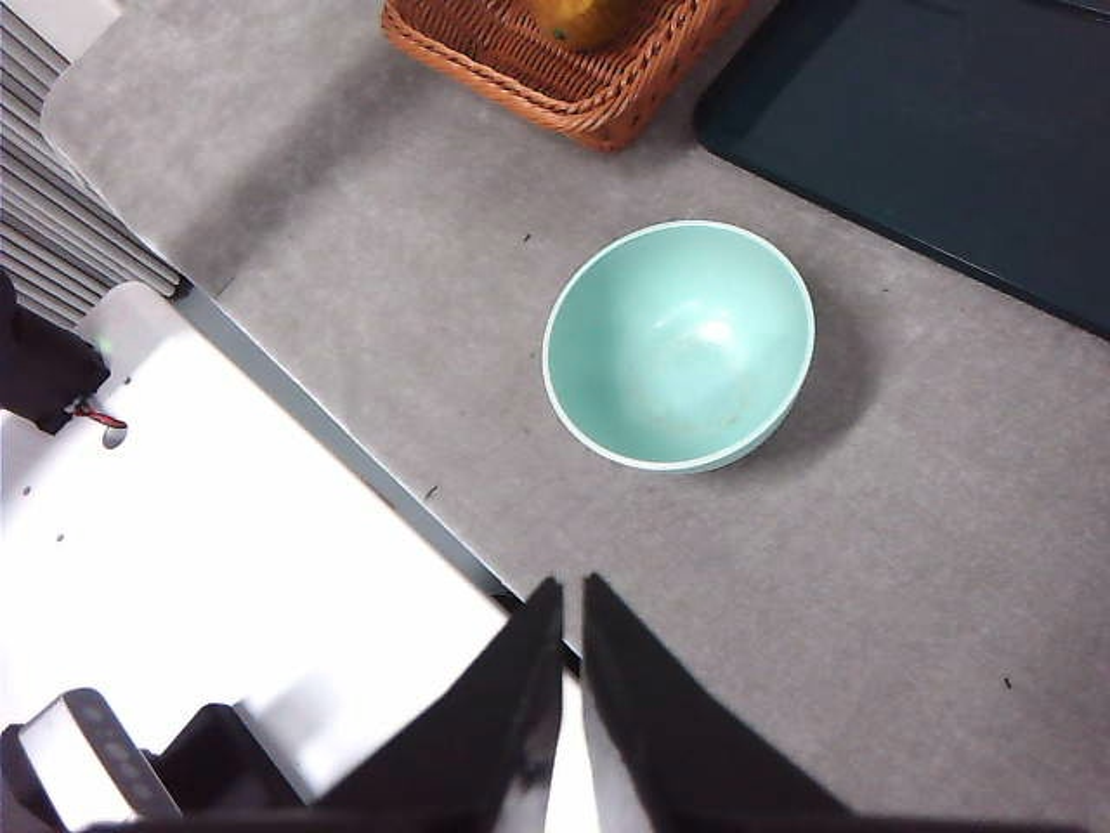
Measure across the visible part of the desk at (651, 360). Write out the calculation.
True size ≈ 24.6 cm
Endpoints: (505, 577), (769, 186)
Size in the image = √((769 - 505)² + (577 - 186)²) = 472 px
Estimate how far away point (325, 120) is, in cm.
54.0
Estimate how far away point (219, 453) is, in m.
0.463
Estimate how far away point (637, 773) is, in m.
0.075
